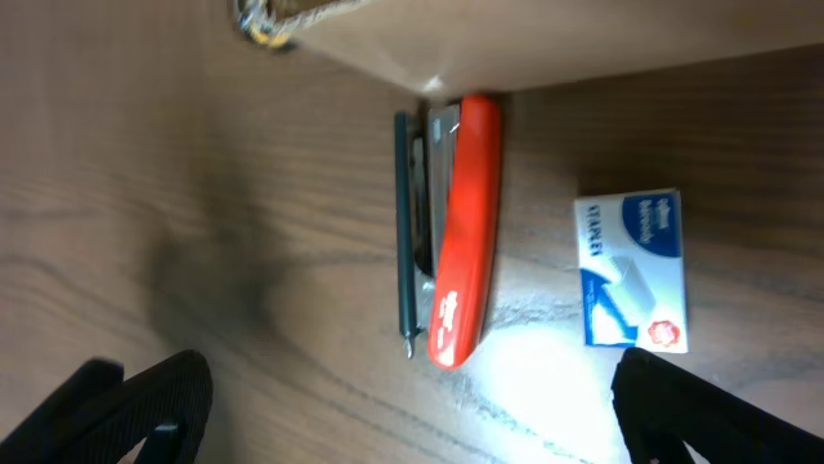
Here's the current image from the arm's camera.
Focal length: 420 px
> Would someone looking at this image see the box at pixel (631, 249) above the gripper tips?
yes
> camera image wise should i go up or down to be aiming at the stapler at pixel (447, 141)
up
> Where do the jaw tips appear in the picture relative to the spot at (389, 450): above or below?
above
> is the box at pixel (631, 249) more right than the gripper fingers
yes
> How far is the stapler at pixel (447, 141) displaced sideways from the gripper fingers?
right: 1.4 cm
